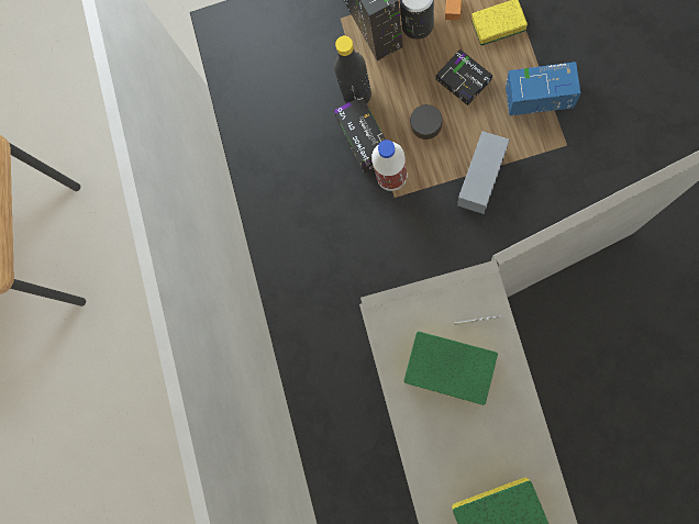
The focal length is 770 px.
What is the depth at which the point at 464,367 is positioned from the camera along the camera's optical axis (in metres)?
0.871

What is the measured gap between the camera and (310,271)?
1523 millimetres

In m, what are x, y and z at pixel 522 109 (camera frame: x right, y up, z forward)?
(0.338, 0.298, 1.501)

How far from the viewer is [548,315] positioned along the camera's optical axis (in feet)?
4.783

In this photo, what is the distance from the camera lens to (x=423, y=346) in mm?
879

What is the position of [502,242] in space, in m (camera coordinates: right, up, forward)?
(0.297, 0.038, 1.491)

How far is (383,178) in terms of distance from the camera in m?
1.453

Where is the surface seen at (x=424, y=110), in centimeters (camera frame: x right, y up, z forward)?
(15.0, 30.1, 152.2)

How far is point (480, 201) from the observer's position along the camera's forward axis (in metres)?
1.442

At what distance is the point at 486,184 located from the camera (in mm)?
1446

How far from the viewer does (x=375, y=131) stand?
148.0 centimetres

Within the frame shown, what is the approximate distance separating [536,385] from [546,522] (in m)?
0.632

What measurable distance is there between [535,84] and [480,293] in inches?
27.22

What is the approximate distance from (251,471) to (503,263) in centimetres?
68.2

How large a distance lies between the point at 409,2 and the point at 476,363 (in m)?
0.853

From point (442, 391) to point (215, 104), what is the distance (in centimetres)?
96.0

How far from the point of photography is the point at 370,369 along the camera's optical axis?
4.846 feet
